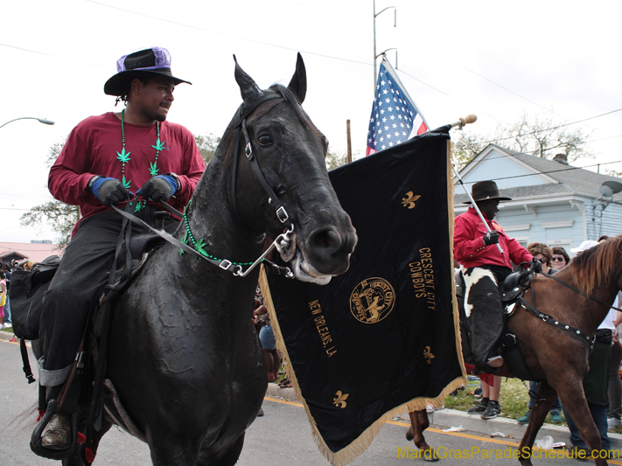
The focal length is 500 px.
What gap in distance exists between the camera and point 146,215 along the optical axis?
3334 mm

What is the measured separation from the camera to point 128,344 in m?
2.63

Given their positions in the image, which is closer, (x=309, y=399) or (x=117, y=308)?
(x=117, y=308)

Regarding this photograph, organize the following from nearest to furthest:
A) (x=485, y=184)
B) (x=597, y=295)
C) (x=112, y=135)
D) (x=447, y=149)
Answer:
(x=112, y=135) → (x=447, y=149) → (x=597, y=295) → (x=485, y=184)

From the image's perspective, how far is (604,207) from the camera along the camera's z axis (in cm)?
2053

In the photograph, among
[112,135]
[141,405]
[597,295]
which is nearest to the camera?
[141,405]

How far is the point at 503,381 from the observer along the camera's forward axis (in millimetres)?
9250

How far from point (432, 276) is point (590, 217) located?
19.5 m

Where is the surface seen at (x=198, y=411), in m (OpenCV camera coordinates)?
(-0.53, 0.85, 2.39)

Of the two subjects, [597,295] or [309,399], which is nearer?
[309,399]

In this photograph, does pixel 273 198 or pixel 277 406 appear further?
pixel 277 406

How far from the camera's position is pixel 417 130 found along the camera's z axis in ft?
22.3

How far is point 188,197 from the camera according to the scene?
349cm

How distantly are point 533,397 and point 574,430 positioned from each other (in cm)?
74

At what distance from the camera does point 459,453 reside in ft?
17.9

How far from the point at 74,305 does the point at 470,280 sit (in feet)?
14.6

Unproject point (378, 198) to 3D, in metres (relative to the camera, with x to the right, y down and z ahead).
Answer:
(0.53, -0.28, 3.94)

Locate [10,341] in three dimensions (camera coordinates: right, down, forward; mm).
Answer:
(-9477, 3419, 16018)

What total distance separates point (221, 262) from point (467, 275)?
4230 millimetres

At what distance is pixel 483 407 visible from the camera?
700 cm

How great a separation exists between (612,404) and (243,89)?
6513mm

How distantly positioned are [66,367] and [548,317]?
14.7 feet

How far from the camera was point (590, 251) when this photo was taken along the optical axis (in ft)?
17.4
